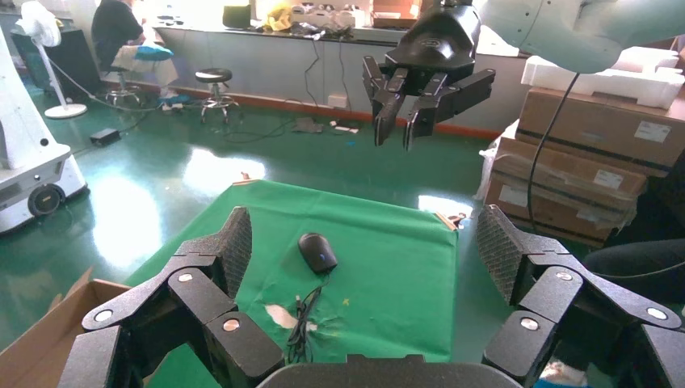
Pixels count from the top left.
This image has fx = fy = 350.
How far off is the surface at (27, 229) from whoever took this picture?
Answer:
approximately 1.77m
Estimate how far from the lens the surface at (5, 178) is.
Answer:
approximately 1.60m
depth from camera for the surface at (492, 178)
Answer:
approximately 1.90m
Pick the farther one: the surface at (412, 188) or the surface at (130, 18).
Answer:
the surface at (130, 18)
